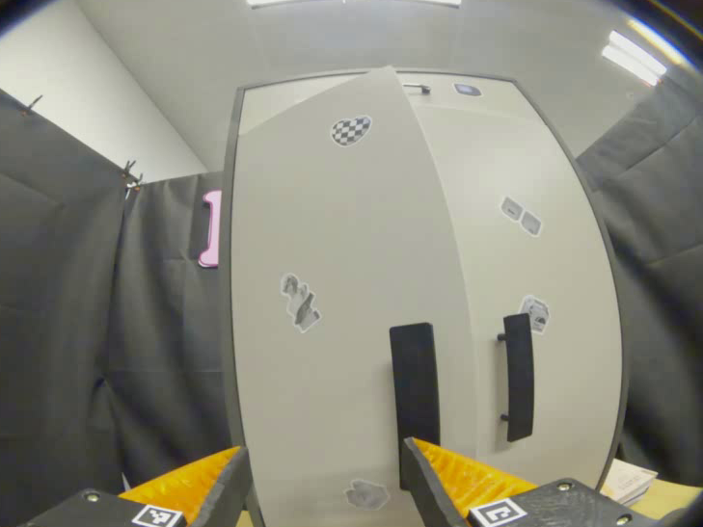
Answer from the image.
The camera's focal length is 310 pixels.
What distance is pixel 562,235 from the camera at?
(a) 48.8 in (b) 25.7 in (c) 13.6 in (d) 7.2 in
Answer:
(c)
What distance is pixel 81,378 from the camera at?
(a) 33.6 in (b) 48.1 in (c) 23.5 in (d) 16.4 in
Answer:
(c)
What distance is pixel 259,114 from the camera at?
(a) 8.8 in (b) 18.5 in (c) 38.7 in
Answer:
(b)
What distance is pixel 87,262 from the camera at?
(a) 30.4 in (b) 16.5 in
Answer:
(a)
